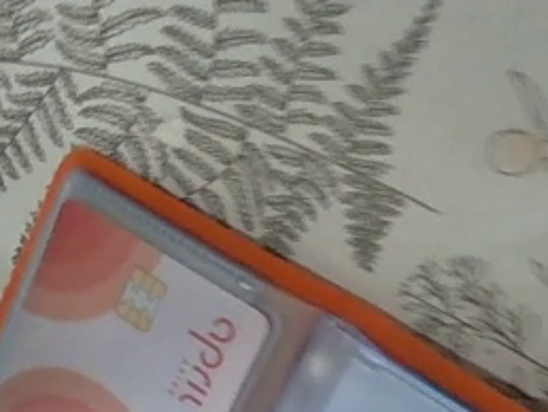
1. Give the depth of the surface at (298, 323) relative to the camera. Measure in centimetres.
~15.3 cm
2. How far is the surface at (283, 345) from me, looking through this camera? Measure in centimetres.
~15.2 cm
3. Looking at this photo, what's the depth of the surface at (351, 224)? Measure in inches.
~6.3 in
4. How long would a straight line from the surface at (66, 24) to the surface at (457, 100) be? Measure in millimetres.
~89 mm
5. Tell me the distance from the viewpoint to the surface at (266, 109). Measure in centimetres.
~16.9 cm
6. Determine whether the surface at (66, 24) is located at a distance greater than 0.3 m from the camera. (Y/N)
N
